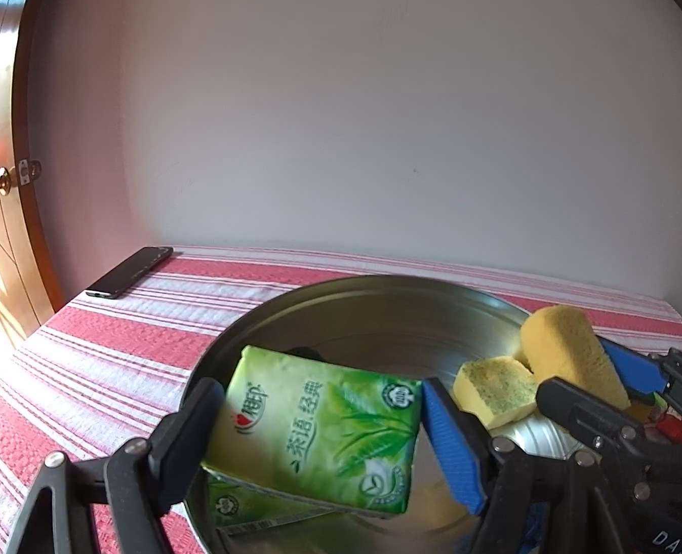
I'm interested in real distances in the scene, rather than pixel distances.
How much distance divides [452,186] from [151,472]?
0.459 meters

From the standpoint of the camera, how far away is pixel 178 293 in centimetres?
34.3

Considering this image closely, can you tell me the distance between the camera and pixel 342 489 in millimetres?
75

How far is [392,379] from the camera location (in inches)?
4.11

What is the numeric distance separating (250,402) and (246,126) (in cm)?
43.2

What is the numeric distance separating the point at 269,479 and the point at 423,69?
0.465 meters

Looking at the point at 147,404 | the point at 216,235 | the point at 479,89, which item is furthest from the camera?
the point at 216,235

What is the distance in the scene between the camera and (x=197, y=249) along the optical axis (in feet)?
1.554

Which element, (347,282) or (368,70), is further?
(368,70)

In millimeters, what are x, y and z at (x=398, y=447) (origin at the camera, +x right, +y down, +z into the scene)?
(19, 53, 85)

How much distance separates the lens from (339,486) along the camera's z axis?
0.076 meters

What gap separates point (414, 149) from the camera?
40.4 cm

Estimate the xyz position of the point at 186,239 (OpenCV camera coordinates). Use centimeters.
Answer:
(-27.5, -7.1, 50.4)

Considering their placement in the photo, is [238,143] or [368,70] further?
[238,143]

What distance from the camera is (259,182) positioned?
44.9 cm

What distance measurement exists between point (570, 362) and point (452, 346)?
0.153m

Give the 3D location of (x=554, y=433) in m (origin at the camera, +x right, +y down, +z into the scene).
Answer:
(0.160, 0.110, 0.166)

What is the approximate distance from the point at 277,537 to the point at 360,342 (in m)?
0.167

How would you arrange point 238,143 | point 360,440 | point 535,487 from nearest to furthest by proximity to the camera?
point 535,487 < point 360,440 < point 238,143

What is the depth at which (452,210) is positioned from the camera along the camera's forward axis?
17.16 inches

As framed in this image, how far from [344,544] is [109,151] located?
2.198 ft

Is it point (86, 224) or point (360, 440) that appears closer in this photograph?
point (360, 440)

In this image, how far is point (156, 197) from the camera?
0.473 meters
